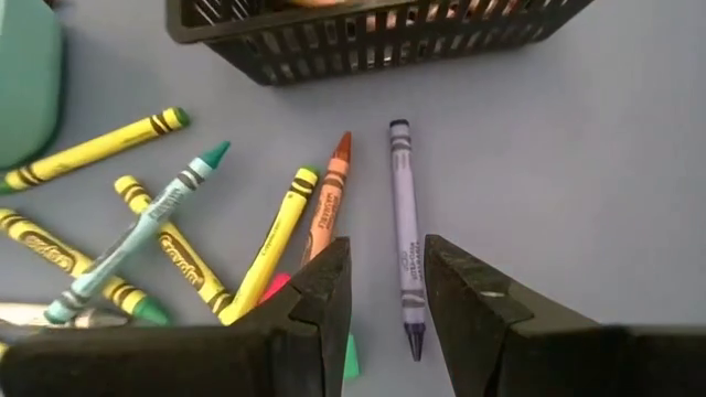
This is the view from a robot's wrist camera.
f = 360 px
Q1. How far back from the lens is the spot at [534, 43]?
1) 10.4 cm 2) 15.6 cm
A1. 2) 15.6 cm

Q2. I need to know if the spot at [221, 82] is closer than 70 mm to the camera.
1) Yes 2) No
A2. 2) No

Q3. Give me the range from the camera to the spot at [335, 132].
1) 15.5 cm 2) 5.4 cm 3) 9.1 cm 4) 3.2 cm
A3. 1) 15.5 cm

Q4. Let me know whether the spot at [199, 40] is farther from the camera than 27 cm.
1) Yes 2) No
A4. 2) No

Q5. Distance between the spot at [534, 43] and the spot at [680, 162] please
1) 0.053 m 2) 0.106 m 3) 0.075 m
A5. 3) 0.075 m

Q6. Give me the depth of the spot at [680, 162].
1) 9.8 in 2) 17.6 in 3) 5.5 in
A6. 3) 5.5 in

